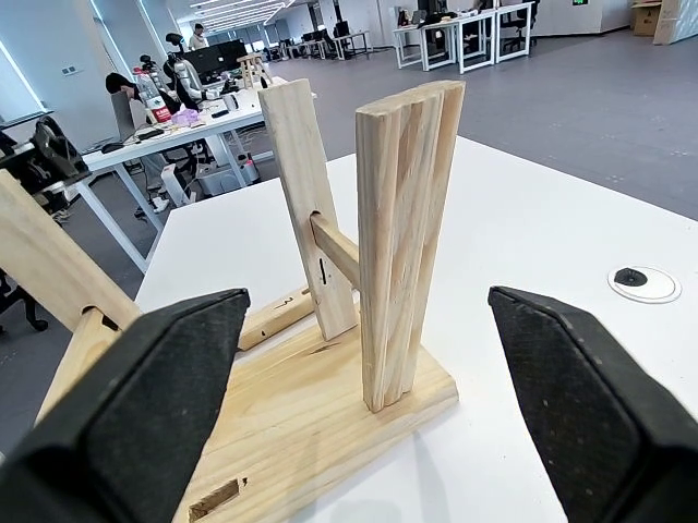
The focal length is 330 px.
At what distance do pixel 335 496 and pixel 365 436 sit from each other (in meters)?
0.045

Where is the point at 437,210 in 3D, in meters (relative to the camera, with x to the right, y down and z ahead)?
(0.032, -0.028, 0.140)

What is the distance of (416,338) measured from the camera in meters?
0.199

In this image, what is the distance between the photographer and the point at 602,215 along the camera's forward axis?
1.405 feet

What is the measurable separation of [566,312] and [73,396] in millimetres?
92

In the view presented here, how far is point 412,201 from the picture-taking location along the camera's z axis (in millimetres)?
129

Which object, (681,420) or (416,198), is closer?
(681,420)

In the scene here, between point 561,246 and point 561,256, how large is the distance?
20 millimetres

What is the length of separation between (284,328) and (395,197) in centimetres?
28.9

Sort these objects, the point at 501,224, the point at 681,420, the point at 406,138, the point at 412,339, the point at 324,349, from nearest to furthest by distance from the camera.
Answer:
the point at 681,420, the point at 406,138, the point at 412,339, the point at 324,349, the point at 501,224

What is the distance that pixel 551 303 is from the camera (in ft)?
0.256

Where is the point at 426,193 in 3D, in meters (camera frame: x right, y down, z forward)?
(0.026, -0.034, 0.131)

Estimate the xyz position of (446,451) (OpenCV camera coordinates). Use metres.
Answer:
(0.061, 0.127, 0.242)

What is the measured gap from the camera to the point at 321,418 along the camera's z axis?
26.1 cm

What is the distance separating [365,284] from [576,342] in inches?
4.03

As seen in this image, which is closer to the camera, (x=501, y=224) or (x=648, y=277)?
(x=648, y=277)

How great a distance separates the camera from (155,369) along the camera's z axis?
0.198ft

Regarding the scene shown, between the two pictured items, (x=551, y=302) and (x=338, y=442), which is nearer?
(x=551, y=302)

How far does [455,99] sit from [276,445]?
0.254 meters

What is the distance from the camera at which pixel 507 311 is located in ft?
0.296

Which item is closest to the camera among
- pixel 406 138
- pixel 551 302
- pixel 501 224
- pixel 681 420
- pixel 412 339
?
pixel 681 420

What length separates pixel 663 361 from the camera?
0.856ft

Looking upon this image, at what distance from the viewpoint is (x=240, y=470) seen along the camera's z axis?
0.798 feet
